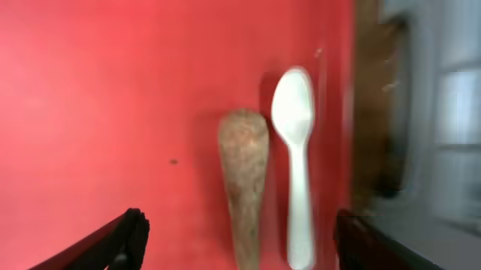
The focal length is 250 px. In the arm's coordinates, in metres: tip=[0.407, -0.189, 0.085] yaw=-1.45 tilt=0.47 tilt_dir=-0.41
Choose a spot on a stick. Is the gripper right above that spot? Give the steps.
Stick: at (244, 173)
Going straight down, the gripper lands at: (209, 174)
Error right in the image ≈ 0.021 m
Error up in the image ≈ 0.006 m
Image right, in the arm's axes = (cos(yaw), sin(yaw)) = (cos(-1.45), sin(-1.45)) = (0.121, -0.993)
Image up, in the arm's axes = (-sin(yaw), cos(yaw)) = (0.993, 0.121)
Move = error right × image right + error up × image up = 0.021 × (0.121, -0.993) + 0.006 × (0.993, 0.121) = (0.008, -0.020) m
Goal = tip + move = (0.407, -0.189) + (0.008, -0.020) = (0.415, -0.209) m
Distance to move = √(0.008² + (-0.020)²) = 0.022 m
Lined up (within 0.02 m)? 0.022 ≥ 0.02, so no
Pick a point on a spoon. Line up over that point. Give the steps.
Spoon: at (297, 150)
Going straight down, the gripper lands at: (209, 174)
Error right in the image ≈ 0.066 m
Error up in the image ≈ 0.018 m
Image right, in the arm's axes = (cos(yaw), sin(yaw)) = (cos(-1.45), sin(-1.45)) = (0.121, -0.993)
Image up, in the arm's axes = (-sin(yaw), cos(yaw)) = (0.993, 0.121)
Move = error right × image right + error up × image up = 0.066 × (0.121, -0.993) + 0.018 × (0.993, 0.121) = (0.026, -0.063) m
Goal = tip + move = (0.407, -0.189) + (0.026, -0.063) = (0.433, -0.252) m
Distance to move = √(0.026² + (-0.063)²) = 0.068 m
Lined up before the move (within 0.02 m)? 0.068 ≥ 0.02, so no
